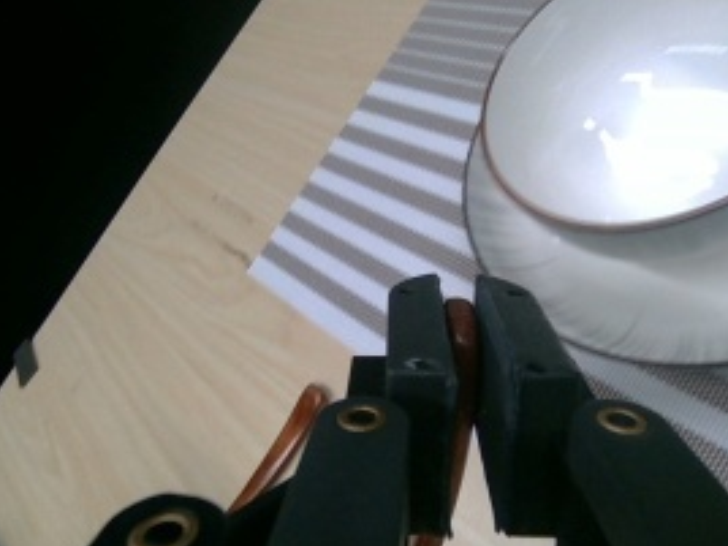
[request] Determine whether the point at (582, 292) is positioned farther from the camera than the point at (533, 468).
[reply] yes
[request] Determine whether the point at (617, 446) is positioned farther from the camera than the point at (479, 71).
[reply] no
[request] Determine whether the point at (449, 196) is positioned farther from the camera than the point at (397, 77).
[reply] no
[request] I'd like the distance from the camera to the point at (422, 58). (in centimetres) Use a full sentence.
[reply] From the look of it, the point at (422, 58) is 37.0 cm from the camera.
